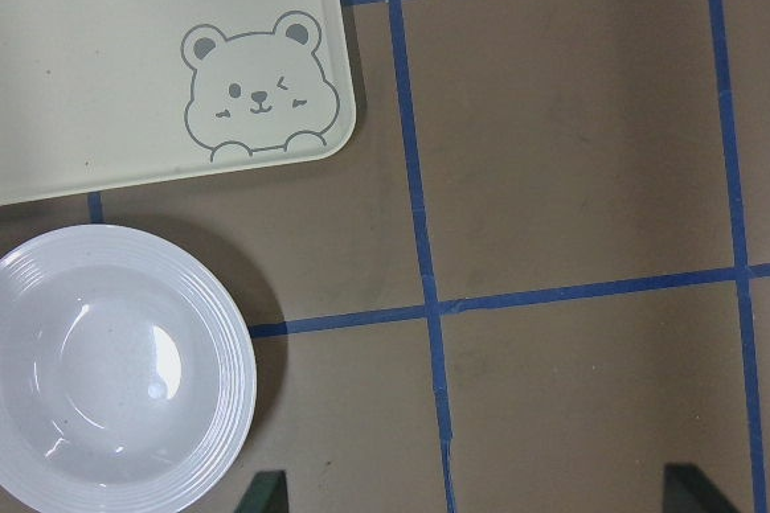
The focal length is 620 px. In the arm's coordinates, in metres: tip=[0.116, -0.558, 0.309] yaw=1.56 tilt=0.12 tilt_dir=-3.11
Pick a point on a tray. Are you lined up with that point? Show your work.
Tray: at (163, 60)
Going straight down, the gripper lands at: (445, 335)
Offset right in the picture ~ -0.206 m
Offset up in the picture ~ 0.213 m
Picture right, in the arm's axes = (cos(yaw), sin(yaw)) = (cos(1.56), sin(1.56)) = (0.011, 1.000)
Picture up, in the arm's axes = (-sin(yaw), cos(yaw)) = (-1.000, 0.011)
Move = offset right * picture right + offset up * picture up = -0.206 * (0.011, 1.000) + 0.213 * (-1.000, 0.011) = (-0.215, -0.204) m
New position = tip + move = (0.116, -0.558) + (-0.215, -0.204) = (-0.099, -0.762) m
Length of the move = sqrt((-0.215)**2 + (-0.204)**2) = 0.296 m
Lined up (within 0.02 m)? 0.296 >= 0.02, so no
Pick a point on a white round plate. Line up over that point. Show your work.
White round plate: at (127, 365)
Going straight down, the gripper lands at: (445, 335)
Offset right in the picture ~ -0.245 m
Offset up in the picture ~ -0.017 m
Picture right, in the arm's axes = (cos(yaw), sin(yaw)) = (cos(1.56), sin(1.56)) = (0.011, 1.000)
Picture up, in the arm's axes = (-sin(yaw), cos(yaw)) = (-1.000, 0.011)
Move = offset right * picture right + offset up * picture up = -0.245 * (0.011, 1.000) + (-0.017) * (-1.000, 0.011) = (0.014, -0.245) m
New position = tip + move = (0.116, -0.558) + (0.014, -0.245) = (0.130, -0.803) m
Length of the move = sqrt(0.014**2 + (-0.245)**2) = 0.245 m
Lined up before the move (within 0.02 m)? 0.245 >= 0.02, so no
